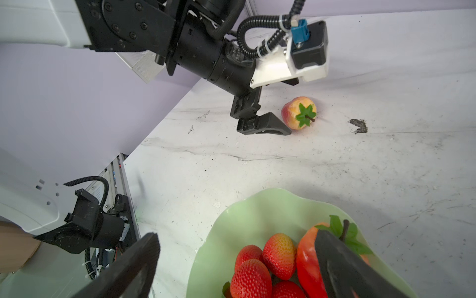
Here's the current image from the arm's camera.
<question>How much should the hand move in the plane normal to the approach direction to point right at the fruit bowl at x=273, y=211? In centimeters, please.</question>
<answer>5.4 centimeters right, 9.2 centimeters down</answer>
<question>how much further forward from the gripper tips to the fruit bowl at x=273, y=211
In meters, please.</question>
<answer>~0.103 meters</answer>
